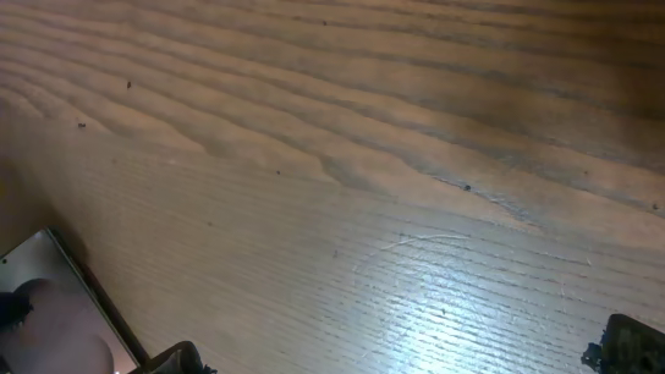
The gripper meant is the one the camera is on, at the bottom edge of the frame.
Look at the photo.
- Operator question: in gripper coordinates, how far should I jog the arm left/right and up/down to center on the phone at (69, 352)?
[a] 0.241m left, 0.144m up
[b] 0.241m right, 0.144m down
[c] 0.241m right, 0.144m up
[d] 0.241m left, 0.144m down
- d
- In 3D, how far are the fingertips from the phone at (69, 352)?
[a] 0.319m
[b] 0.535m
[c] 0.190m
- a
